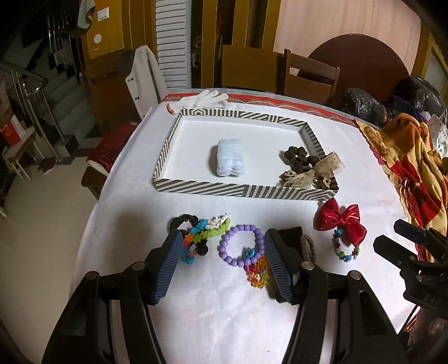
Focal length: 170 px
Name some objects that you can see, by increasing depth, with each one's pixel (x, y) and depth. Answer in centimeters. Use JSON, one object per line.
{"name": "colorful beaded bracelet", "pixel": [258, 273], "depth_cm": 21.1}
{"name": "black hair tie", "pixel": [202, 248], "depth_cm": 22.7}
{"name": "purple beaded bracelet", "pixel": [259, 249], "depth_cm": 22.8}
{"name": "colorful beaded bracelet", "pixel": [339, 231], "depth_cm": 25.3}
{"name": "red satin bow", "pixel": [329, 217], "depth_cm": 25.9}
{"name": "striped white tray", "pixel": [162, 183], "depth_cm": 26.6}
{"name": "beige ribbon bow", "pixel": [324, 168], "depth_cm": 27.8}
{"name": "light blue fluffy scrunchie", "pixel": [230, 158], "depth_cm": 28.5}
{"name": "white glove", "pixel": [207, 99], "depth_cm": 48.9}
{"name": "brown wooden chair", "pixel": [92, 179], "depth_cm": 71.1}
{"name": "brown wooden chair", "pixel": [298, 87], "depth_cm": 81.0}
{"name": "brown wooden chair", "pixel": [244, 66], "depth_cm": 81.4}

